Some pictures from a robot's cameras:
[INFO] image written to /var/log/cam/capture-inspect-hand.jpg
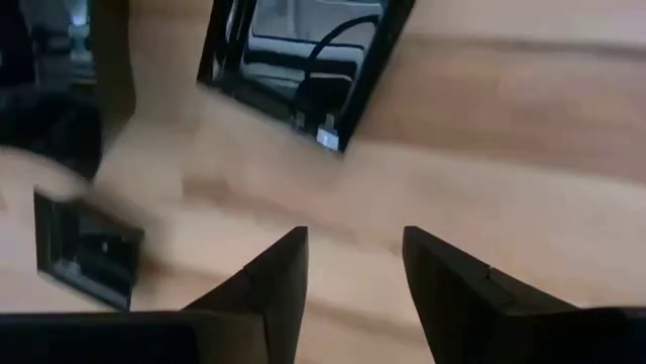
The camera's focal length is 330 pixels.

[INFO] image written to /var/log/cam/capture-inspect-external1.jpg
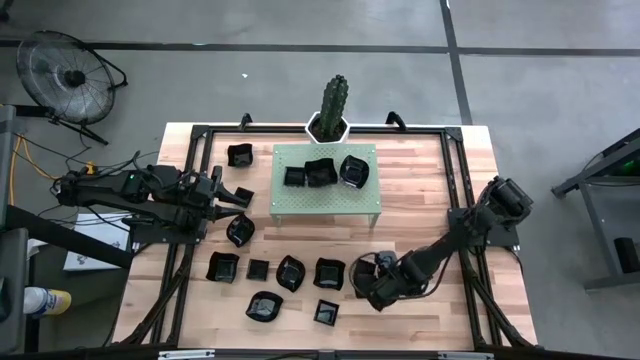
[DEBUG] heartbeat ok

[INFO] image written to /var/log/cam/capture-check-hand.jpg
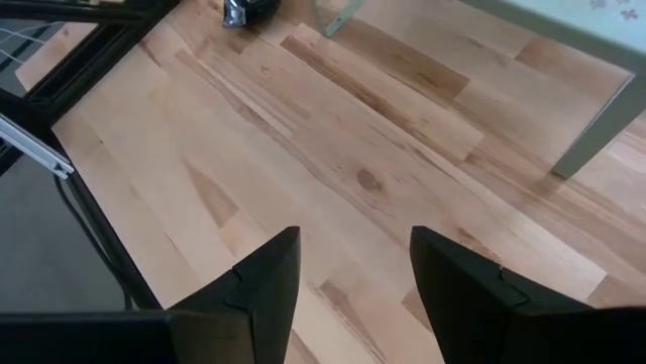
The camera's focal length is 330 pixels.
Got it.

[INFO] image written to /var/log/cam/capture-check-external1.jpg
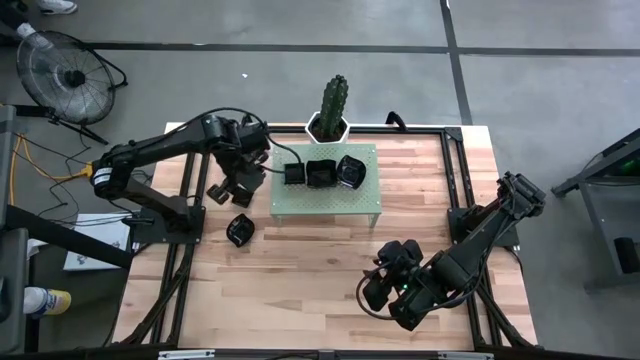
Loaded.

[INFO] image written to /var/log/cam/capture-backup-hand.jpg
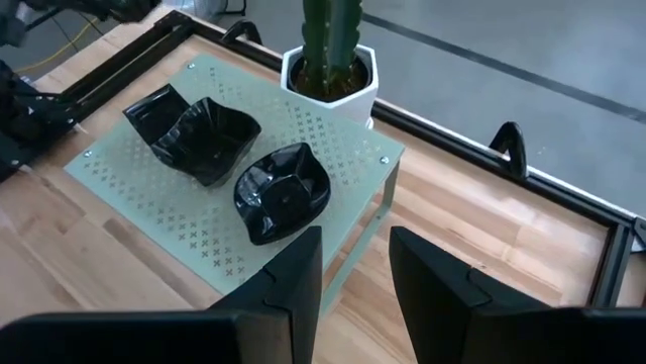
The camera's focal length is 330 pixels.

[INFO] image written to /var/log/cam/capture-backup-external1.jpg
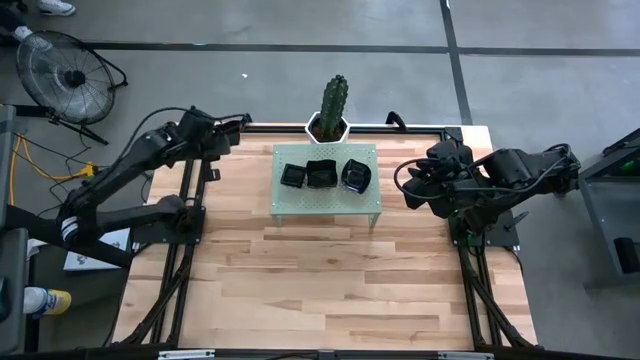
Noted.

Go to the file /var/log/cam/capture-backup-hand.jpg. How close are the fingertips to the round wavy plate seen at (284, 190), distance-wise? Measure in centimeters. About 20.9 centimeters from the round wavy plate seen at (284, 190).
